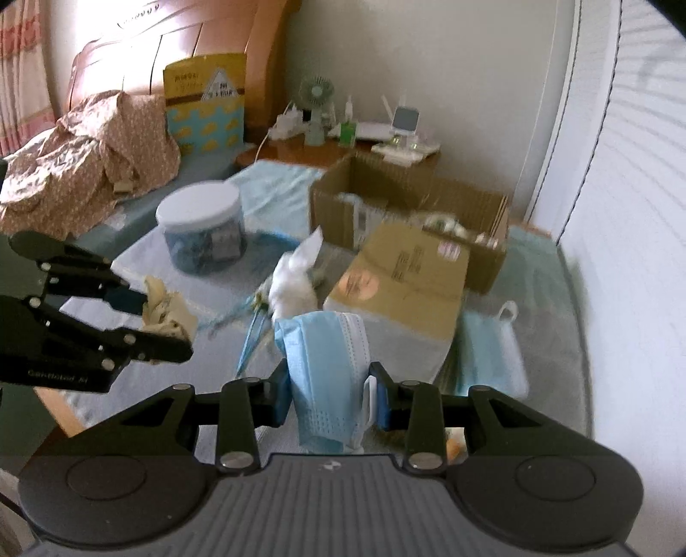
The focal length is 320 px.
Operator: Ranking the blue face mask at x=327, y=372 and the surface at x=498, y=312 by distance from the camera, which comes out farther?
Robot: That would be the surface at x=498, y=312.
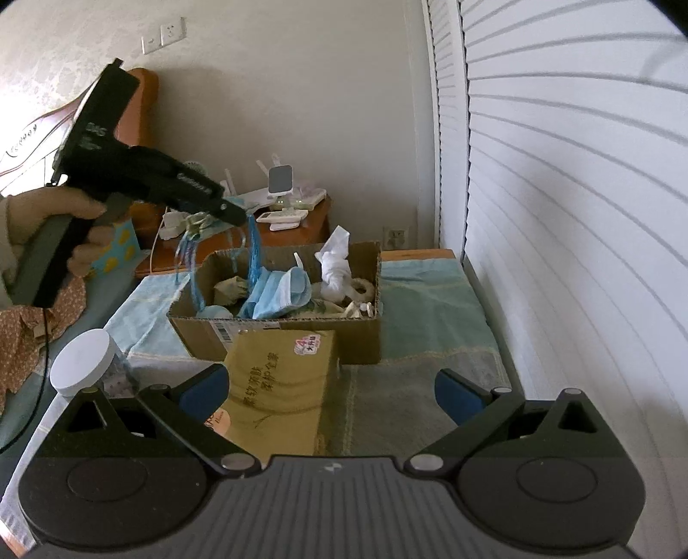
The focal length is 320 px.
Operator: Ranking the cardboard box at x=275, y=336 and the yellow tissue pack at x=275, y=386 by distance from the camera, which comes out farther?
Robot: That would be the cardboard box.
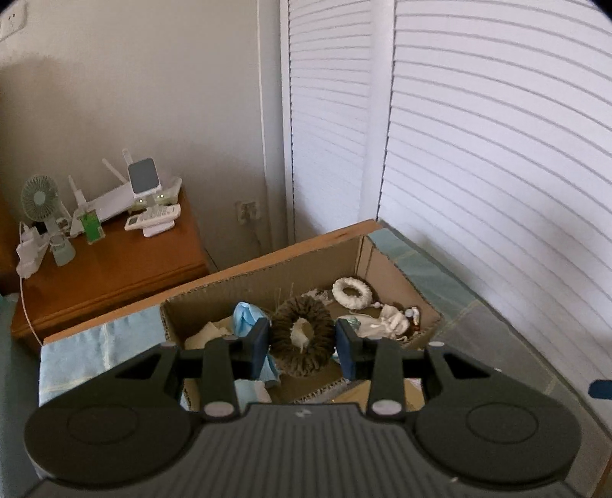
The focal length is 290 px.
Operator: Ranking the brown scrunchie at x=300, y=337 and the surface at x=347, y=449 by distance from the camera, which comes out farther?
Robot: That would be the brown scrunchie at x=300, y=337.
